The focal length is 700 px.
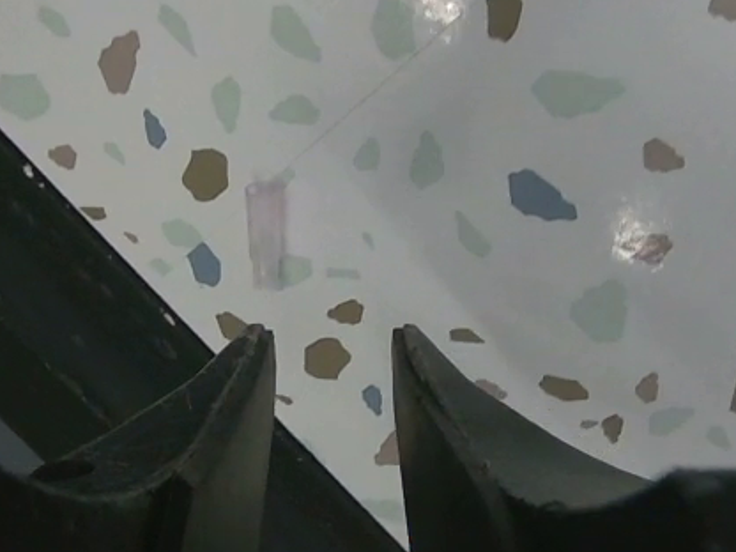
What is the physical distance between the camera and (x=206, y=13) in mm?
183

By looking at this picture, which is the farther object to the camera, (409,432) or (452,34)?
(452,34)

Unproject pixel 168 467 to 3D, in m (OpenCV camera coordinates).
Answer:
(-0.021, 0.020, 0.072)

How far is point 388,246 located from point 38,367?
15.5cm

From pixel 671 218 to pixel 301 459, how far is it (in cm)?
15.1

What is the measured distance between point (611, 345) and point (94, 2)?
175 mm

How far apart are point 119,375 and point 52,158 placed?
3.30 inches

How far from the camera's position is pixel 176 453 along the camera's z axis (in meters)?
0.08

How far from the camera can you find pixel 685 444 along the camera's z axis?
206mm

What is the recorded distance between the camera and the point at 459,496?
7.3 cm

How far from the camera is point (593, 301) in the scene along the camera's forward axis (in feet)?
0.63

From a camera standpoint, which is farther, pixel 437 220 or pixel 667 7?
pixel 437 220

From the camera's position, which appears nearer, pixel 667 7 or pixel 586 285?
pixel 667 7

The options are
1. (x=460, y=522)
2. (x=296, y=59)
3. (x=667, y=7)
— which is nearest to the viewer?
(x=460, y=522)

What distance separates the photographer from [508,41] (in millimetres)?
165

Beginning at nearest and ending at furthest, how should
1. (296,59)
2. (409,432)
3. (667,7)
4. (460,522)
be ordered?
1. (460,522)
2. (409,432)
3. (667,7)
4. (296,59)

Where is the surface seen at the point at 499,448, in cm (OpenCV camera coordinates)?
(1.5, 2.0, 8.2)

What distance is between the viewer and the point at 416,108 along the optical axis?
180mm

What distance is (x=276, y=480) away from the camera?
0.26m

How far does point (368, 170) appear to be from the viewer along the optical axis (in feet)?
0.63

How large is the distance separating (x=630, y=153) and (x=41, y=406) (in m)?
0.24

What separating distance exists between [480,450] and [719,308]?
12.8cm

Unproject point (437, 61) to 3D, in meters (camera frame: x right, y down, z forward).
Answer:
(0.017, -0.053, 0.172)
